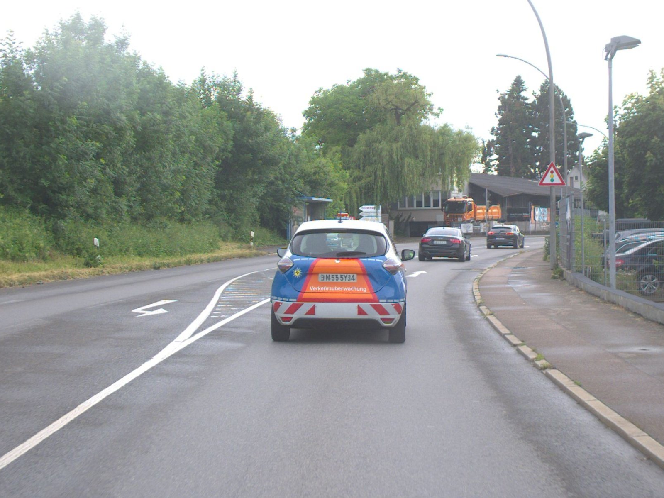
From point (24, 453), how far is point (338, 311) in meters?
8.10

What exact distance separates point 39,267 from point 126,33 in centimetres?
2372

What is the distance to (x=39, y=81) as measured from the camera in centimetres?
4298

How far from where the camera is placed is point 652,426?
10.3 m

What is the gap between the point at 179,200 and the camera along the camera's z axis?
5687cm

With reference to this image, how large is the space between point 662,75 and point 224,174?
36641 millimetres

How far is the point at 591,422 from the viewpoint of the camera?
11.0m

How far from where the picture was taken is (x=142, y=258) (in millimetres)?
46707

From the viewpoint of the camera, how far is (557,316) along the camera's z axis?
22.3 m

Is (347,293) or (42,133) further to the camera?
(42,133)

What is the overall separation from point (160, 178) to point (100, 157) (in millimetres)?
11364

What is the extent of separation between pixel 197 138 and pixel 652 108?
27294mm

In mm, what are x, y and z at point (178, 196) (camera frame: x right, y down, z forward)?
(-6105, -2068, 56671)

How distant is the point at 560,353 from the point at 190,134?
150 feet

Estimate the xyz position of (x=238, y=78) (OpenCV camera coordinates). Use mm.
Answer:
(-4891, -8884, 74385)

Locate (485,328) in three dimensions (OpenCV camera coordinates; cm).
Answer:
(220, 113, 2040)

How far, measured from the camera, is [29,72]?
42.6 meters

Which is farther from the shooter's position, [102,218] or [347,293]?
[102,218]

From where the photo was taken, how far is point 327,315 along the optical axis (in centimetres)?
1692

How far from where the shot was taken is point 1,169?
4121cm

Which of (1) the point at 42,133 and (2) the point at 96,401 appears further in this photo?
(1) the point at 42,133

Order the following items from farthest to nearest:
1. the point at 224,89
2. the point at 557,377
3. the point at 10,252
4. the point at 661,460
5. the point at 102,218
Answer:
1. the point at 224,89
2. the point at 102,218
3. the point at 10,252
4. the point at 557,377
5. the point at 661,460

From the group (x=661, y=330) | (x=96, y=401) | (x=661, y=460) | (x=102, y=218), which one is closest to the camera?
(x=661, y=460)
